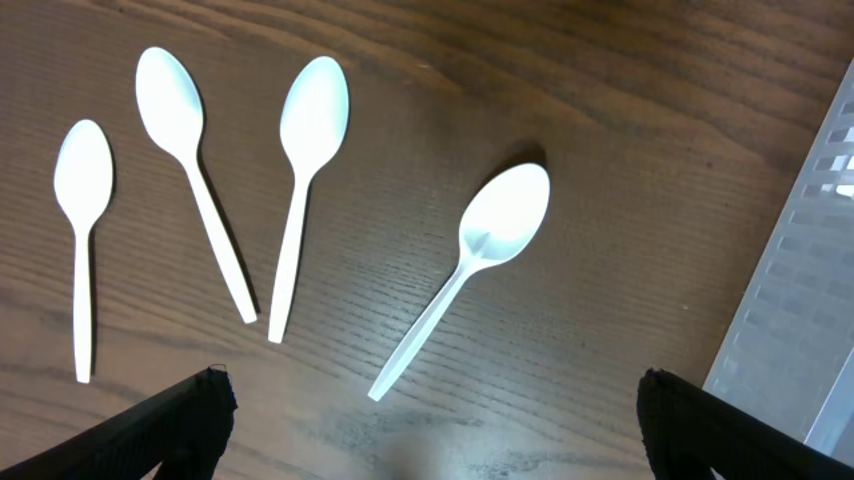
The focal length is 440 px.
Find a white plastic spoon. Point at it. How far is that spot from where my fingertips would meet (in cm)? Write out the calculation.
Where the fingertips would meet: at (426, 394), depth ≈ 9.5 cm
White plastic spoon: at (505, 212), depth ≈ 22.8 cm
Ahead = object depth − fingertip depth = 22.8 − 9.5 = 13.3 cm
Right of the fingertips ≈ 4.0 cm
Down from the fingertips ≈ -4.9 cm
Distance = √(ahead² + right² + down²) = √(13.3² + 4.0² + (-4.9)²) = 14.7 cm
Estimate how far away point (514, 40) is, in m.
0.225
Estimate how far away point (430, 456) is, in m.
0.269
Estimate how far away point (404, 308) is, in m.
0.255
